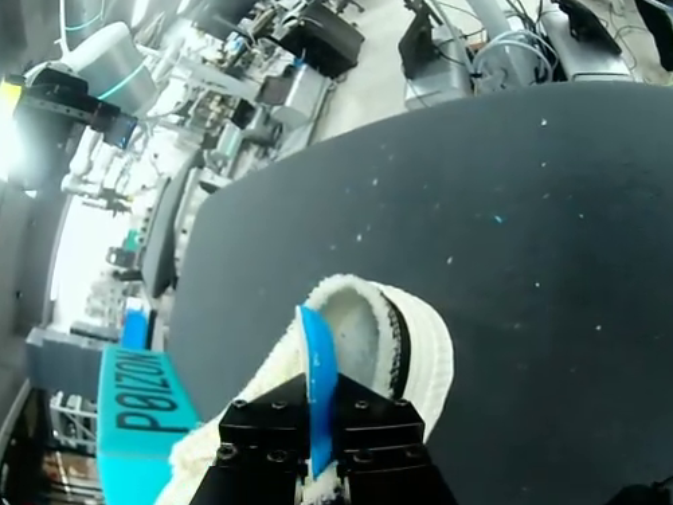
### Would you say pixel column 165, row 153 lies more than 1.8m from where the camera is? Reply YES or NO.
YES

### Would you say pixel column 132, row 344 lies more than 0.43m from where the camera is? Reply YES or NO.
YES

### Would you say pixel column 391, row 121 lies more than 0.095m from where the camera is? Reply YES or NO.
YES

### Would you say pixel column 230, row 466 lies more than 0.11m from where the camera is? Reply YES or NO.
NO

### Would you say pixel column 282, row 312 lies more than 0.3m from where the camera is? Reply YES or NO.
NO

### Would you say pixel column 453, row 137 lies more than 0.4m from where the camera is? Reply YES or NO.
NO

